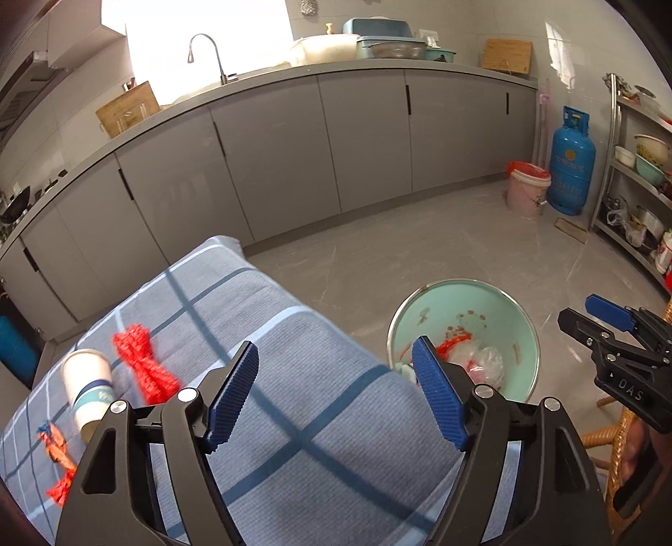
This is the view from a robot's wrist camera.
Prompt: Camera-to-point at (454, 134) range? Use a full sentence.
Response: The point at (454, 134) lies at roughly 1.125m from the camera.

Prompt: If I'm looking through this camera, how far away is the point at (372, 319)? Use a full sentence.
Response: Looking through the camera, the point at (372, 319) is about 0.843m away.

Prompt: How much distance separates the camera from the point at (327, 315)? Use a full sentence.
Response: Looking through the camera, the point at (327, 315) is about 0.889m away.

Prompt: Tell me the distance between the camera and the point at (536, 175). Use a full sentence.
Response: Along the camera's viewing axis, the point at (536, 175) is 0.990m out.

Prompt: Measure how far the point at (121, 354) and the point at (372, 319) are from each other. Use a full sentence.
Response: The point at (372, 319) lies at a distance from the point at (121, 354) of about 0.742m.

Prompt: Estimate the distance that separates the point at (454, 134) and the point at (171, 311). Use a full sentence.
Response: The distance separating the point at (454, 134) and the point at (171, 311) is roughly 1.439m.

